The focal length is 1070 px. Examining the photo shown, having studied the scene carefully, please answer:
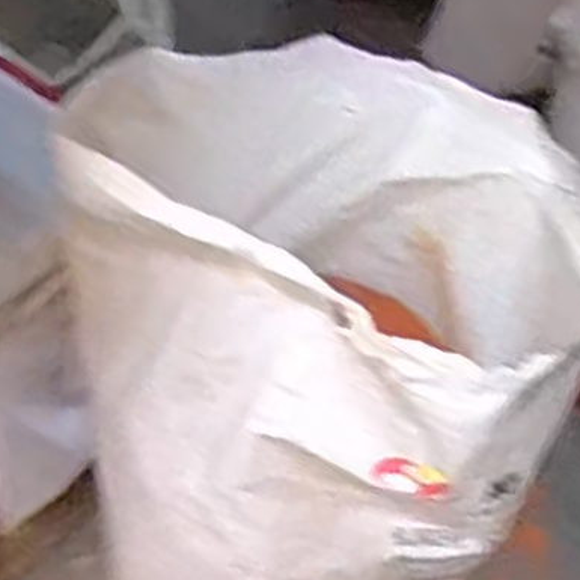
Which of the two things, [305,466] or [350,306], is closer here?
[350,306]

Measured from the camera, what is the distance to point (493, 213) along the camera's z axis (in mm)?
837

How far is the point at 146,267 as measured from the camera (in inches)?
31.92

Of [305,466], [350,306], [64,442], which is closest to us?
[350,306]

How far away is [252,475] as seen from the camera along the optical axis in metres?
0.788

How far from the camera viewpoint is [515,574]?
119.7 cm

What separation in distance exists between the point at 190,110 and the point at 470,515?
1.231ft

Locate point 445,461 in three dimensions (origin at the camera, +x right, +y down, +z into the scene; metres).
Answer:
(0.105, 0.117, 0.718)

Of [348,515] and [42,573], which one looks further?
[42,573]

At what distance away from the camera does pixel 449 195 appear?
846mm

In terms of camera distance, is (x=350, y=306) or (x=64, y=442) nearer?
(x=350, y=306)

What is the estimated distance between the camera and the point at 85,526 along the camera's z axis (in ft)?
3.875

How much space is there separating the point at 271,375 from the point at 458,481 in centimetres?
14.9

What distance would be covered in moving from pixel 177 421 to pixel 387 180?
0.828 feet

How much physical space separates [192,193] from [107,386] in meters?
0.192

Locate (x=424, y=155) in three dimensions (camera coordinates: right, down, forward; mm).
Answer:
(105, -104, 838)

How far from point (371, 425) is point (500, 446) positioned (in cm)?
8.9

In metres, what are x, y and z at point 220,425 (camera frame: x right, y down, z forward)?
(-0.052, 0.102, 0.796)

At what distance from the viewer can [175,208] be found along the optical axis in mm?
704

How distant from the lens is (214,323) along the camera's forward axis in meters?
0.770

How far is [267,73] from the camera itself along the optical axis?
82.0 cm

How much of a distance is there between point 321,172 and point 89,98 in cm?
18.9

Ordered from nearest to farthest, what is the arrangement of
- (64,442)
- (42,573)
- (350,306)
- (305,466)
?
(350,306) < (305,466) < (64,442) < (42,573)
